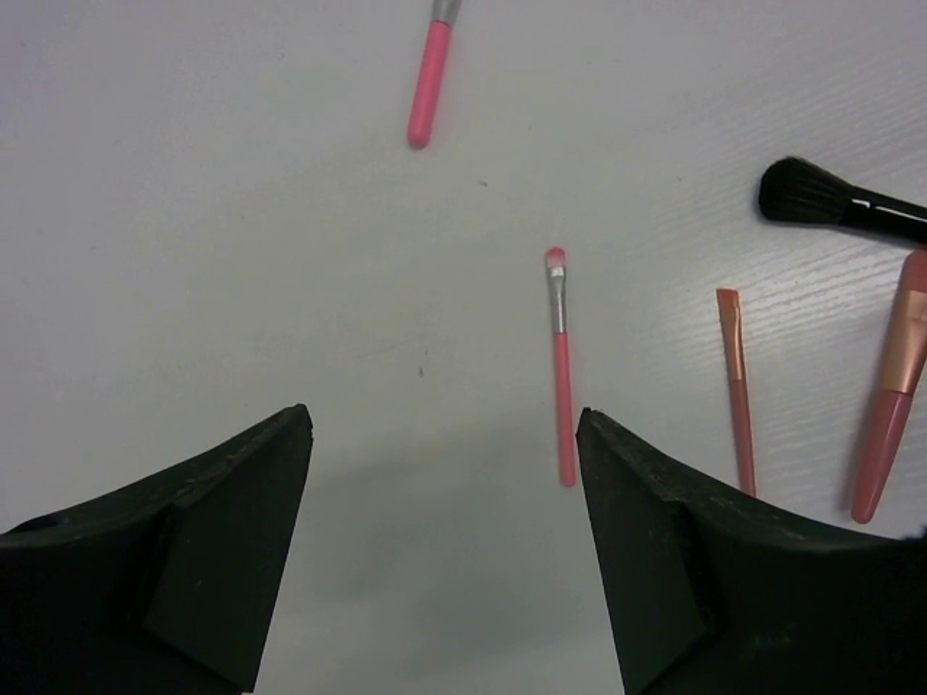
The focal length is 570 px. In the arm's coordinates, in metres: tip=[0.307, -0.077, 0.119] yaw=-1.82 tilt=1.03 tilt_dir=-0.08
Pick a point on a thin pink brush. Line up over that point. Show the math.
Thin pink brush: at (561, 362)
Where the gripper would land: (524, 420)
Gap right in the picture ~ 0.017 m
Gap up in the picture ~ 0.025 m
Picture right, in the arm's axes = (cos(yaw), sin(yaw)) = (cos(-1.82), sin(-1.82)) = (-0.247, -0.969)
Picture up, in the arm's axes = (-sin(yaw), cos(yaw)) = (0.969, -0.247)
Move = gap right * picture right + gap up * picture up = 0.017 * (-0.247, -0.969) + 0.025 * (0.969, -0.247) = (0.020, -0.023) m
Target = tip + move = (0.307, -0.077) + (0.020, -0.023) = (0.327, -0.100) m
Length of the move = sqrt(0.020**2 + (-0.023)**2) = 0.030 m
Already lined up (within 0.02 m)? 0.030 >= 0.02, so no
